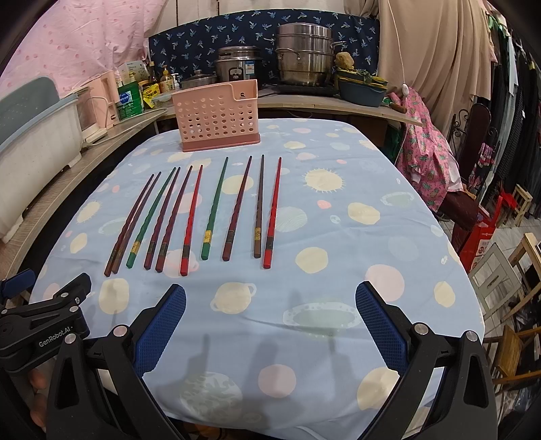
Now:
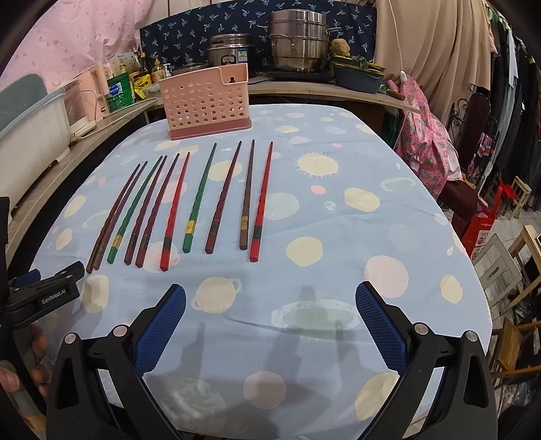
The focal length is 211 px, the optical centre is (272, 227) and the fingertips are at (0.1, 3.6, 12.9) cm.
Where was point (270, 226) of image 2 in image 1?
[281, 237]
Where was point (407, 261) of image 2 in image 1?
[404, 269]
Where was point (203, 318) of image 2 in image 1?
[221, 318]
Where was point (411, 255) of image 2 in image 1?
[408, 264]
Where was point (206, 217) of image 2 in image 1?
[222, 228]
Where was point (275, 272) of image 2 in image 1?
[286, 278]
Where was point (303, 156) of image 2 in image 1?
[310, 172]
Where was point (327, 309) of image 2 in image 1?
[332, 310]
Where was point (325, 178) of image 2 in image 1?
[330, 193]
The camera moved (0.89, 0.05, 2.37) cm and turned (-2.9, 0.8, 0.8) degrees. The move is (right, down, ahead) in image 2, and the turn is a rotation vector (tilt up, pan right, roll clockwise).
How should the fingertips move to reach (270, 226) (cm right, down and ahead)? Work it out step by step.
Same point in image 1: (281, 237)
Lens distortion: small
Corrected for the turn = (281, 237) rotated by (2.9, -0.8, -0.8) degrees = (278, 226)
Disparity in x = 278 - 270 = 8 px, too small to triangulate
Depth ≈ 21.7 cm
Right of the camera = (x - centre x) × depth / focal length = (270 - 272) × 21.7 / 211 = -0.2 cm
Down from the camera = (y - centre y) × depth / focal length = (226 - 227) × 21.7 / 211 = -0.1 cm
From the fingertips = (right, down, depth) - fingertips = (-0.2, -0.1, 21.7) - (0.1, 3.6, 12.9) = (-0.3, -3.7, 8.8) cm
Between the fingers? no
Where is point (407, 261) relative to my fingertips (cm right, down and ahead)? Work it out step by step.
Same point in image 1: (404, 269)
Lens distortion: too large to triangulate
Depth ≈ 17.7 cm
Right of the camera ≈ 13.6 cm
Down from the camera ≈ 3.4 cm
From the fingertips = (right, down, depth) - fingertips = (13.6, 3.4, 17.7) - (0.1, 3.6, 12.9) = (13.5, -0.2, 4.8) cm
Between the fingers? no
